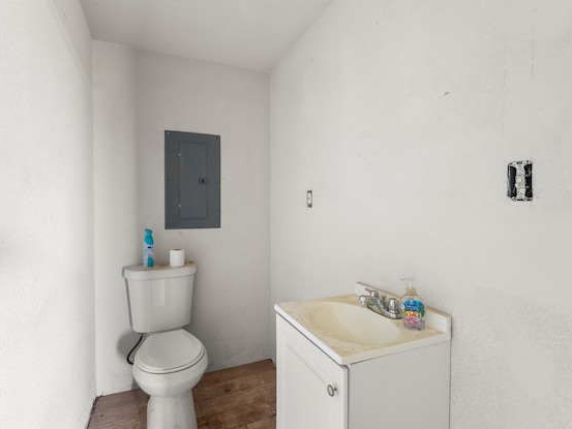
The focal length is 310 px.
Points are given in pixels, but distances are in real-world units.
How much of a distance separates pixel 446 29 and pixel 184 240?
1.87 meters

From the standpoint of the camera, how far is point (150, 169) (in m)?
2.06

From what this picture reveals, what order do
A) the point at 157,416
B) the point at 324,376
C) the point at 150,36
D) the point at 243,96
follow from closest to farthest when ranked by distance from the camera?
the point at 324,376 < the point at 157,416 < the point at 150,36 < the point at 243,96

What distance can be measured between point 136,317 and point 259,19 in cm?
193

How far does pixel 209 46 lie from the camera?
78.8 inches

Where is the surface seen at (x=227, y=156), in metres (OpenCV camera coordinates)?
(-0.44, -0.43, 2.27)

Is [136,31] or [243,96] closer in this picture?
[136,31]

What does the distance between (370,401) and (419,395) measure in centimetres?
19

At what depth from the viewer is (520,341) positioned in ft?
2.76

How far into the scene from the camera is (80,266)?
1.56 metres

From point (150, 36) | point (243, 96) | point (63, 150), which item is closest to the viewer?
point (63, 150)

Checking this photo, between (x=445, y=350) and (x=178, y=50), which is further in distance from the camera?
(x=178, y=50)

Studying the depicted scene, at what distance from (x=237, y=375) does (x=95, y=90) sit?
6.97ft

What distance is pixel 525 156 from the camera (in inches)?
32.2

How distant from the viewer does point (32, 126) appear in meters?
0.96

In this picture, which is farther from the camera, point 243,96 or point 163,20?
point 243,96

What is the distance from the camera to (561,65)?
0.75 metres

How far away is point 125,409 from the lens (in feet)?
5.96

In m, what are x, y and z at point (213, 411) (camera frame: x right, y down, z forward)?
(-0.42, 1.15, 1.80)

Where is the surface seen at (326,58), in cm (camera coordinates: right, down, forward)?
(22, -84, 166)

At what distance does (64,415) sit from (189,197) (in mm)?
1334

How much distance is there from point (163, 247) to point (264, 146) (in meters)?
1.05

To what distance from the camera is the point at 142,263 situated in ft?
6.75
